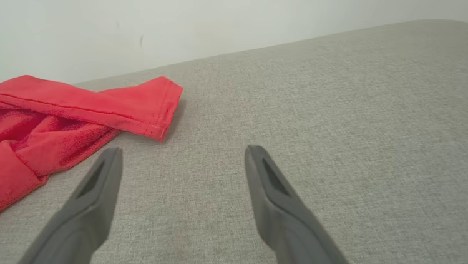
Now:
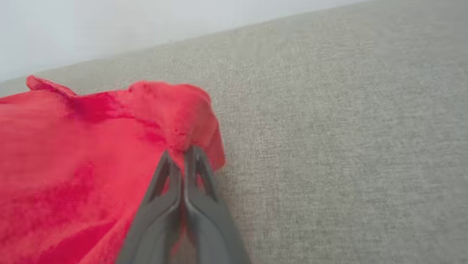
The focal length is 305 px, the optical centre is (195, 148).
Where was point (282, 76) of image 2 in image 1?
[195, 84]
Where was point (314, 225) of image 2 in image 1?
[196, 143]
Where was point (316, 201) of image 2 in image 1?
[199, 134]
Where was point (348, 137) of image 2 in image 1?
[222, 108]
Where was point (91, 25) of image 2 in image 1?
[66, 62]
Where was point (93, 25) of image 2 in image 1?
[67, 61]
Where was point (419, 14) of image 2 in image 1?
[279, 53]
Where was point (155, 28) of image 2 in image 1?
[118, 66]
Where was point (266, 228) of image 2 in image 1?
[172, 147]
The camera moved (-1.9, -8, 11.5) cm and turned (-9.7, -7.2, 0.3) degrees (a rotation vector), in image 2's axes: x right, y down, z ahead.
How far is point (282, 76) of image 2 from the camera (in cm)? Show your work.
Same point in image 1: (195, 84)
Lens distortion: small
Without the rotation = (195, 84) rotated by (9.7, 7.2, -0.3) degrees = (234, 27)
Disparity in y = 27 − 76 = -49 px
Pixels from centre = 27 − 148 = -121 px
Depth = (focal length × move down − pixels from centre × move ahead) ÷ disparity = (305 × (-8) − (-121) × 11.5) ÷ (-49) = (-2440 − (-1391.5)) ÷ (-49) = -1048.5 ÷ (-49) = 21.4 cm
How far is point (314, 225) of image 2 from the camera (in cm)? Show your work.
Same point in image 1: (196, 143)
Lens distortion: small
Without the rotation = (196, 143) rotated by (9.7, 7.2, -0.3) degrees = (235, 90)
Disparity in y = 90 − 225 = -135 px
Pixels from centre = 90 − 148 = -58 px
Depth = (focal length × move down − pixels from centre × move ahead) ÷ disparity = (305 × (-8) − (-58) × 11.5) ÷ (-135) = (-2440 − (-667)) ÷ (-135) = -1773 ÷ (-135) = 13.1 cm
